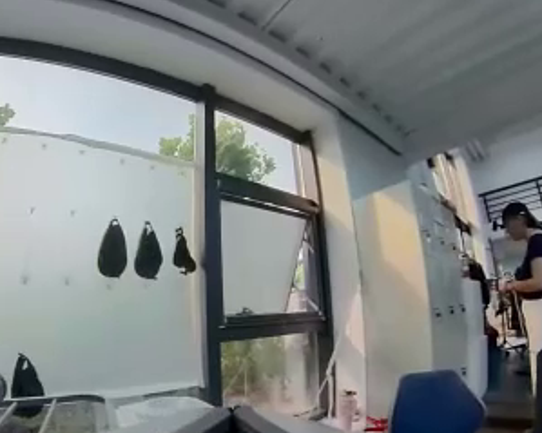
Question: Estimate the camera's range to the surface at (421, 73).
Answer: about 213.3 cm

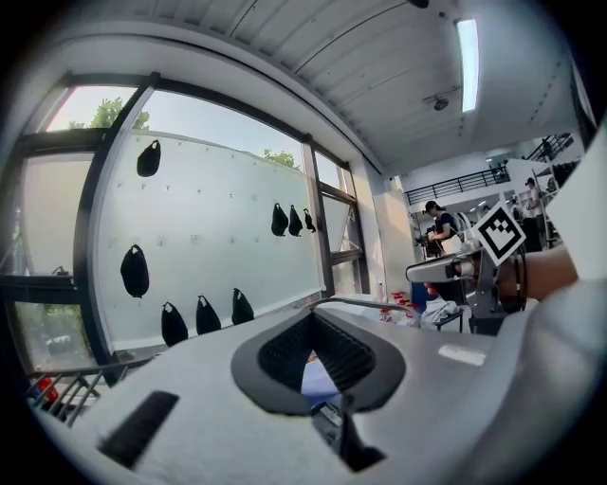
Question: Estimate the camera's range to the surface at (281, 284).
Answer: about 107.4 cm

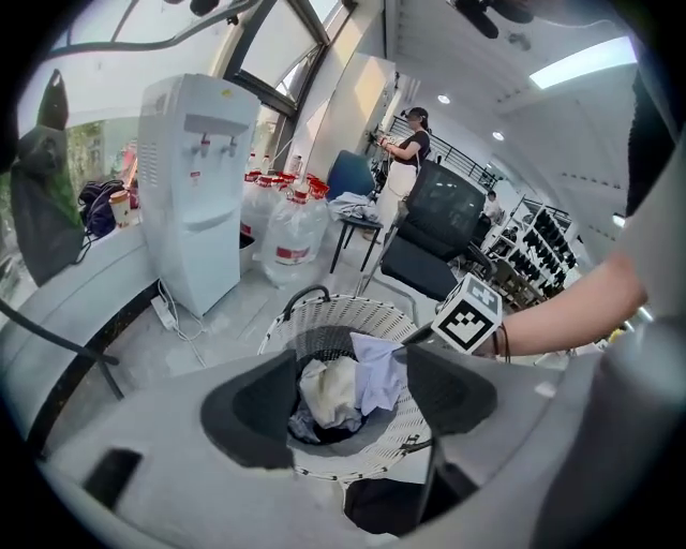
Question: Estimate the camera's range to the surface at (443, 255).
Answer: about 98.9 cm

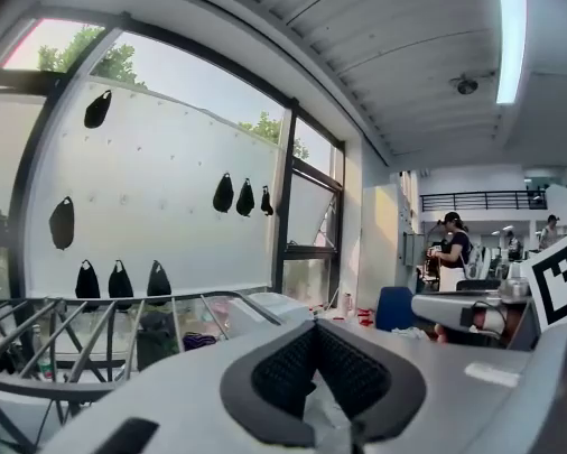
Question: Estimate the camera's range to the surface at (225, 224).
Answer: about 118.1 cm

